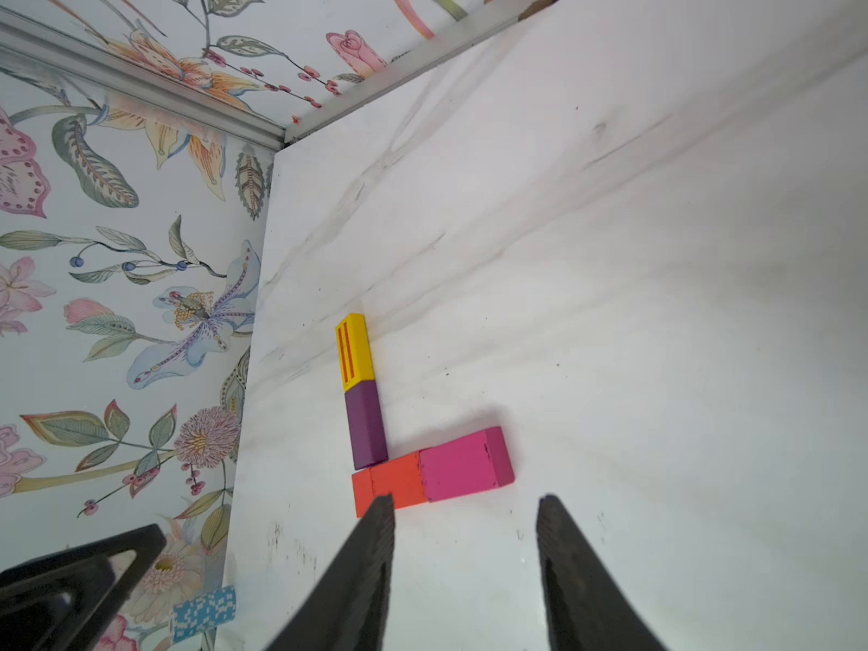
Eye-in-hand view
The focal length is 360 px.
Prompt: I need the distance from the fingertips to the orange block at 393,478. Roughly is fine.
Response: 17 cm

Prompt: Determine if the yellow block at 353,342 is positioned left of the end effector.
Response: yes

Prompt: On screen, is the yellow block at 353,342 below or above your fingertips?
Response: above

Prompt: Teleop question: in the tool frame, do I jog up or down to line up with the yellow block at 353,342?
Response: down

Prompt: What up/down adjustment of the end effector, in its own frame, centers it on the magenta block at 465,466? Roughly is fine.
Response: down by 8 cm

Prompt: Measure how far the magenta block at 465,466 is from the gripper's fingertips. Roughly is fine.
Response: 11 cm

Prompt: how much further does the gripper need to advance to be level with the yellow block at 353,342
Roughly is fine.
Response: 20 cm

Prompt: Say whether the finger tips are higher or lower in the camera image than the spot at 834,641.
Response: higher

